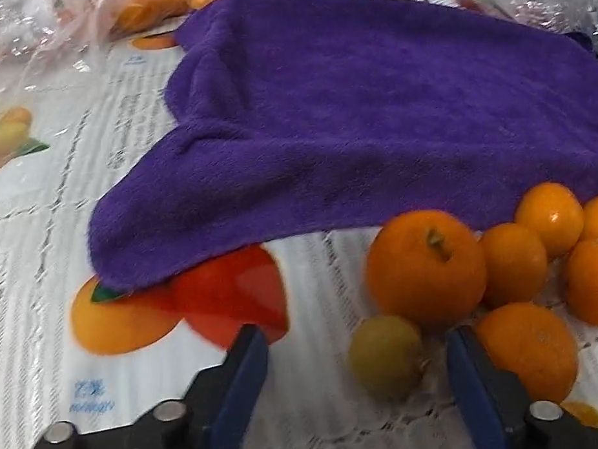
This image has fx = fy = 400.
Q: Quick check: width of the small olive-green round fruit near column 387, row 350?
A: 2.3 cm
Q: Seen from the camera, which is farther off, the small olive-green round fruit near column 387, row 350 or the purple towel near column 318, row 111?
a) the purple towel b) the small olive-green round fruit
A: a
